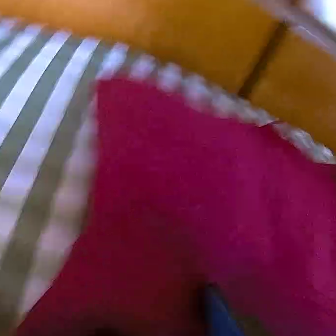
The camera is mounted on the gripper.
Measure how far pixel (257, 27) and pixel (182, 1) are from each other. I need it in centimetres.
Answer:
roughly 9.9 cm
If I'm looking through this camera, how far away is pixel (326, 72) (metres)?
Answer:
roughly 0.378 m
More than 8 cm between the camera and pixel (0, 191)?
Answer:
yes
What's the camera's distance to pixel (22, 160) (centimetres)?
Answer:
roughly 18.1 cm
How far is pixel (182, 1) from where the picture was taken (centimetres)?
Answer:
roughly 33.4 cm
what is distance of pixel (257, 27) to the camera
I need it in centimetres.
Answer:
roughly 35.0 cm
